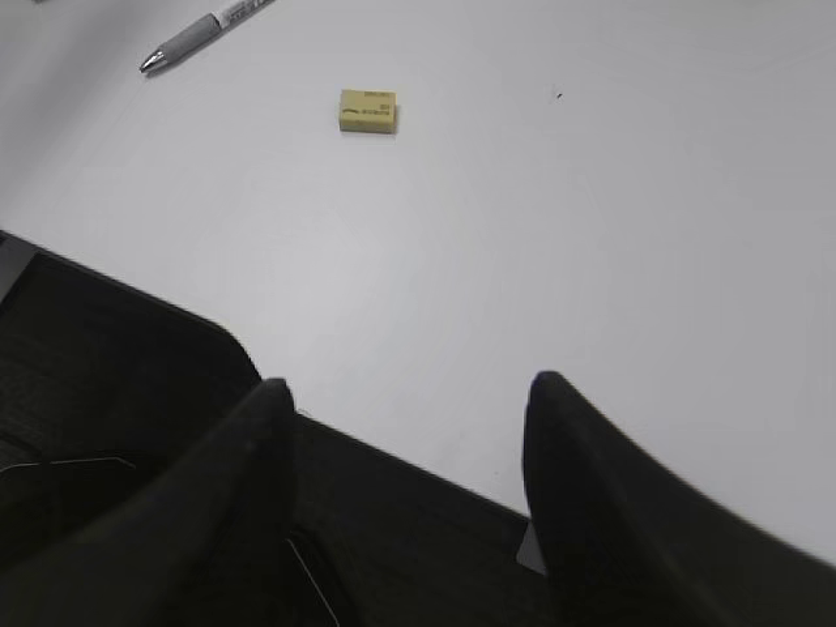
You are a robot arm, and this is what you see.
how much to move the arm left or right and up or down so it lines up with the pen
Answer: You'd go 11.4 cm to the left and 5.8 cm up.
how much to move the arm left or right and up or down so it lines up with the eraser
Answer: You'd go 2.1 cm to the left and 1.5 cm up.
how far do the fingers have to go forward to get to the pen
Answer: 32.7 cm.
